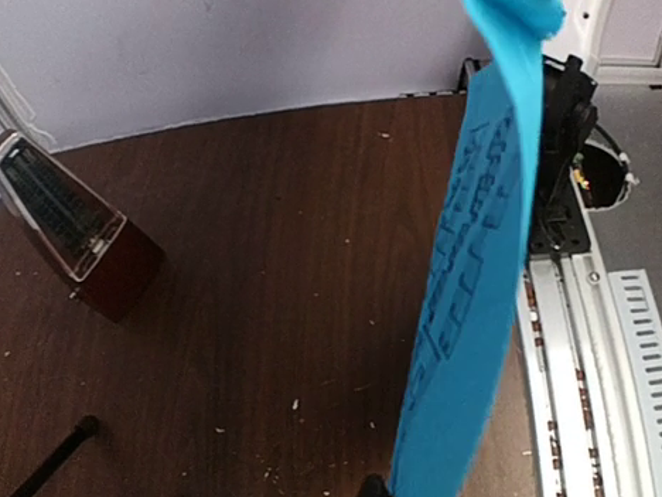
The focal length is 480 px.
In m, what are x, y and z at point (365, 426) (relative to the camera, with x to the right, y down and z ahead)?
(0.025, 0.138, 0.350)

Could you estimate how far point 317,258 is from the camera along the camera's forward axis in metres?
0.45

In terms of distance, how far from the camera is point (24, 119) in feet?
2.24

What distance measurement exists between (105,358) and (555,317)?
0.42 m

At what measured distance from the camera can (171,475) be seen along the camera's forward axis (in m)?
0.35

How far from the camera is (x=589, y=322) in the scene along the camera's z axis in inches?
13.92

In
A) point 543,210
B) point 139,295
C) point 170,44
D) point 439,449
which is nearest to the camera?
point 439,449

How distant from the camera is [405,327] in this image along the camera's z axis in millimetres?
390

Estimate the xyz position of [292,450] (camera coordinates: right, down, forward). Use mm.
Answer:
(-33, 157, 349)

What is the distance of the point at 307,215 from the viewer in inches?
18.83

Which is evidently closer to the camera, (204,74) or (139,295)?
(139,295)

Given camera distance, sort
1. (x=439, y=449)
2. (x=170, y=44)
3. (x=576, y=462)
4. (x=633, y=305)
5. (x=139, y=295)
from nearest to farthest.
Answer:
1. (x=439, y=449)
2. (x=576, y=462)
3. (x=633, y=305)
4. (x=139, y=295)
5. (x=170, y=44)

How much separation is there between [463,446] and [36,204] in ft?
1.34

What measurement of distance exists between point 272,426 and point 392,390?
0.10 m

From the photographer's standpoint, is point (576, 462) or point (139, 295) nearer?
point (576, 462)

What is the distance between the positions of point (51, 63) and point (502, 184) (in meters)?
0.75

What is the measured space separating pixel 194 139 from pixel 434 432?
0.58m

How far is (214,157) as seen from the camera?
0.56 metres

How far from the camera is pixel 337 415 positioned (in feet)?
1.18

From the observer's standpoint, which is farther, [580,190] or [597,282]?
[580,190]

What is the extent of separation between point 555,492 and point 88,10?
738 mm

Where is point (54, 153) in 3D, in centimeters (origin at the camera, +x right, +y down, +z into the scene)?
(-43.6, -14.5, 65.4)

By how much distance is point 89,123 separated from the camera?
69.9cm
